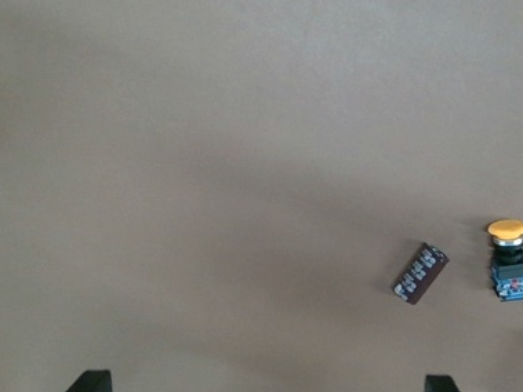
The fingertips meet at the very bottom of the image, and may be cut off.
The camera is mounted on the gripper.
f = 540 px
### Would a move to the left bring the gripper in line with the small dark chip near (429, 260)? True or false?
false

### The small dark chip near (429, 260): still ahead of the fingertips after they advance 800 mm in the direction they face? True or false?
false

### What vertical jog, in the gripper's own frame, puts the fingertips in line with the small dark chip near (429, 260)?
down: 53 mm

